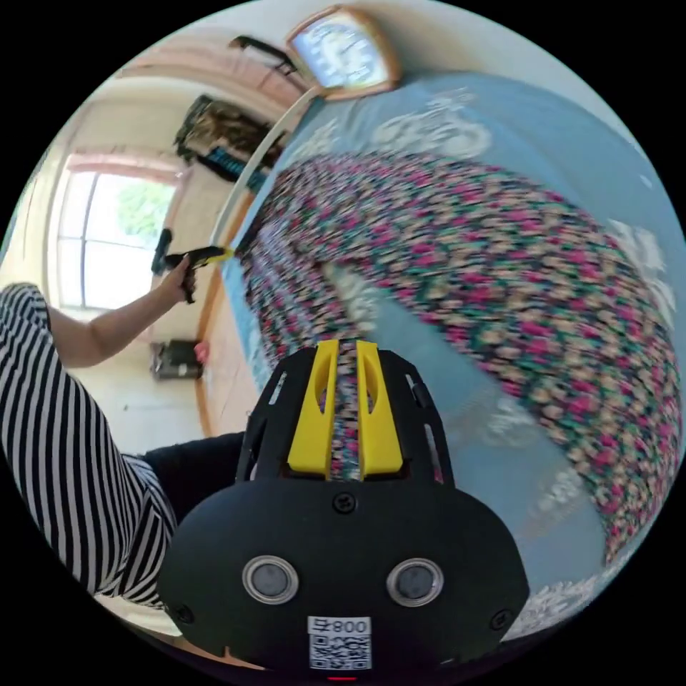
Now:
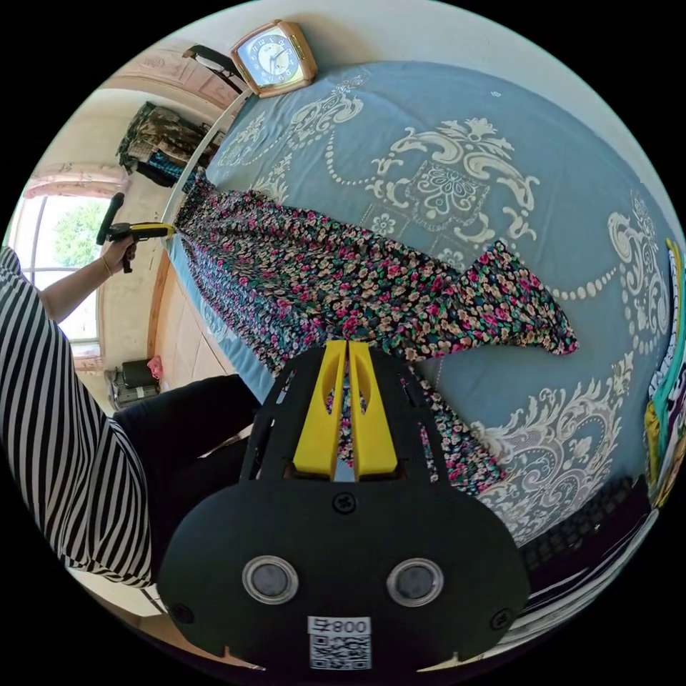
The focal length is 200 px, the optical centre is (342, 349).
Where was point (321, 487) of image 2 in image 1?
on the gripper
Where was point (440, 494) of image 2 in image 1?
on the gripper
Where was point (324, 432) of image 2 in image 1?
moved
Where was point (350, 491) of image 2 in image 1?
on the gripper
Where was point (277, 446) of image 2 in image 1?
on the gripper
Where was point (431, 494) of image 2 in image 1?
on the gripper
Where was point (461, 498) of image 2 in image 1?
on the gripper
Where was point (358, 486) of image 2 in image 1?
on the gripper
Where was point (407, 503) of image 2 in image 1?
on the gripper
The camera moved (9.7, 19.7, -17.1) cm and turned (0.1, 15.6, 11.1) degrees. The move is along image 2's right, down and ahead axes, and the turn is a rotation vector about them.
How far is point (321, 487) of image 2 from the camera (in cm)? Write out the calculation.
Same point in image 1: it moves with the camera, so can't triangulate
Depth: about 4.8 cm
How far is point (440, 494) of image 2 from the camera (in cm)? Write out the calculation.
Same point in image 1: it moves with the camera, so can't triangulate
Depth: about 4.5 cm
